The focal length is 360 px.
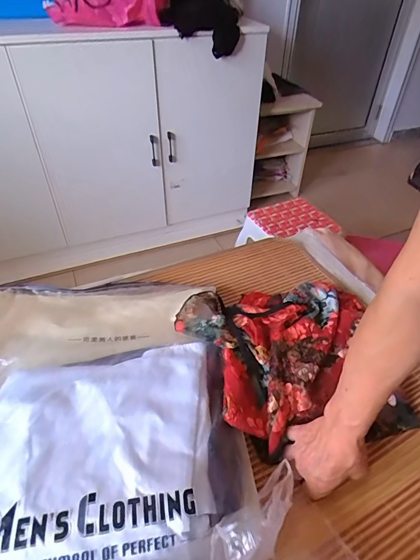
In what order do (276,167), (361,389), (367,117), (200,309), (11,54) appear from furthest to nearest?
(367,117) → (276,167) → (11,54) → (200,309) → (361,389)

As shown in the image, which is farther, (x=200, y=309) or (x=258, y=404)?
(x=200, y=309)

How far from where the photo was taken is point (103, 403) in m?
0.467

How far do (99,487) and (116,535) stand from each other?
48mm

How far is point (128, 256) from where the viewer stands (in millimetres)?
1512

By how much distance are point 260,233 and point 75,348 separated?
806 mm

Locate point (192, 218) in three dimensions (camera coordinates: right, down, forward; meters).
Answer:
(-0.073, -0.265, 1.554)

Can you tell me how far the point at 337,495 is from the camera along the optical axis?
45.7 centimetres

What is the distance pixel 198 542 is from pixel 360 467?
19.6cm

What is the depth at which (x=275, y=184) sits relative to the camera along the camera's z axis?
184.6 centimetres

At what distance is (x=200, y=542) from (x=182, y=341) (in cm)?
26.1

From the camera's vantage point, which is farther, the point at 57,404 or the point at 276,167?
the point at 276,167

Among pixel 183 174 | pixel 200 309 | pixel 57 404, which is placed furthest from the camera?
pixel 183 174

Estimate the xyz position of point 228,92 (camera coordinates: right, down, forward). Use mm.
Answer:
(65, -653, 1241)

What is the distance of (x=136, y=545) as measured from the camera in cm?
36.4

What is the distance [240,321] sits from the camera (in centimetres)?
56.6

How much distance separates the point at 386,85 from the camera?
2235mm

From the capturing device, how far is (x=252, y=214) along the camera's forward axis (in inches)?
46.90

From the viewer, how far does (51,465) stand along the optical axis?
1.339ft

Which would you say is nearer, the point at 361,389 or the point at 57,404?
the point at 361,389

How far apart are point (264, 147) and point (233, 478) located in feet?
5.135

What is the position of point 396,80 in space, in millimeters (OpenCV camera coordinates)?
(1168, -1249, 2202)

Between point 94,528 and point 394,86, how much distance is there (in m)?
2.682
